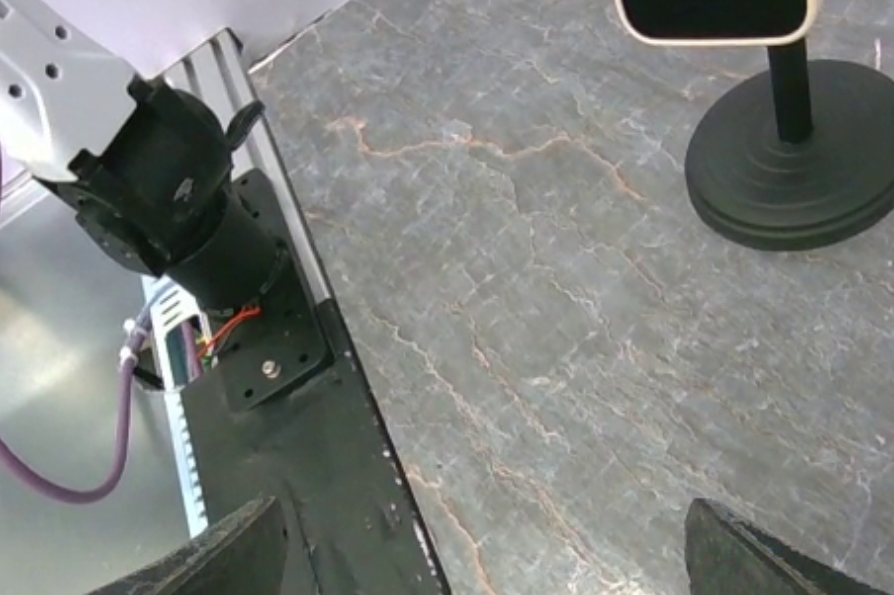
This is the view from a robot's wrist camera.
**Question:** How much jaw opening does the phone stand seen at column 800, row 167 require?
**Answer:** Roughly 113 mm

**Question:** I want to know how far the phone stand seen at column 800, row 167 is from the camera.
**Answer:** Roughly 373 mm

